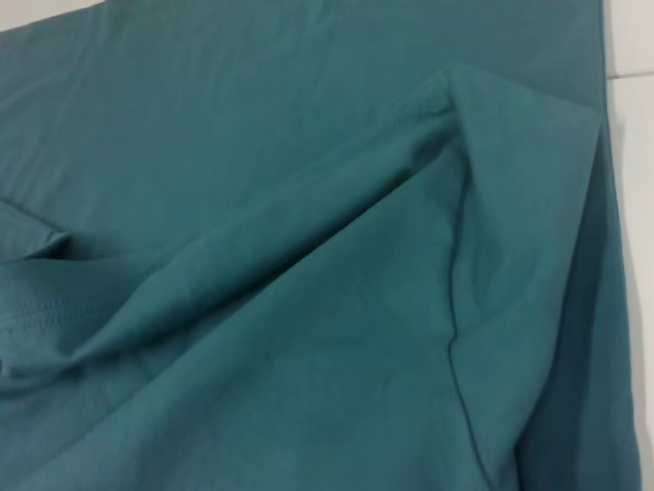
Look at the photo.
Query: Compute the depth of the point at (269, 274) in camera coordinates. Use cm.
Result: 30.5cm
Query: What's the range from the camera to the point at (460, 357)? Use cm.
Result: 23.7cm
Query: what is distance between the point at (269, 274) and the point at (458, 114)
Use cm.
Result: 12.4cm
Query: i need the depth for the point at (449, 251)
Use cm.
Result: 26.8cm
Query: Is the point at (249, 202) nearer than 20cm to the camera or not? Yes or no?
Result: no
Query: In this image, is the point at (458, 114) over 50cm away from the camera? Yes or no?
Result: no
